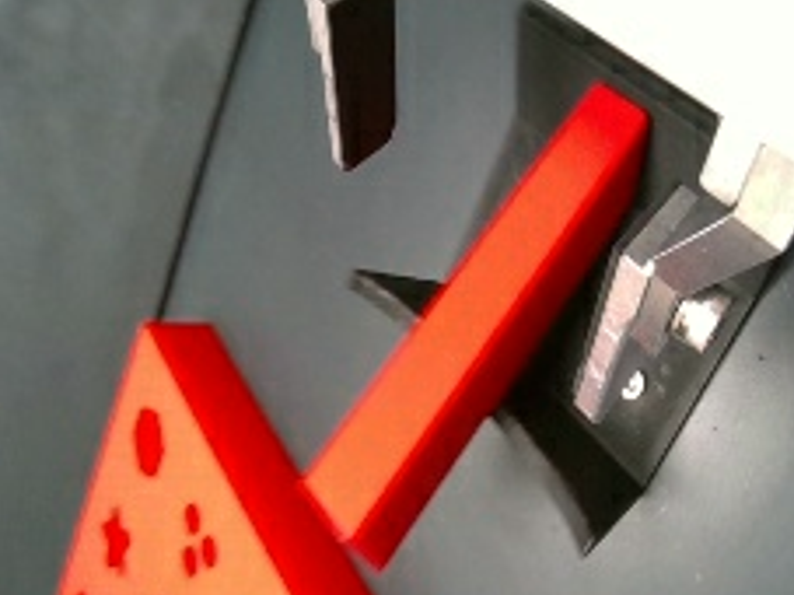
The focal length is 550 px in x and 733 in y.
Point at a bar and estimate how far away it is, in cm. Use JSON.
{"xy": [470, 330], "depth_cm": 17.6}
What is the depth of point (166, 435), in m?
0.340
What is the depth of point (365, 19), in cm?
12.6
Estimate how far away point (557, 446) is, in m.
0.208
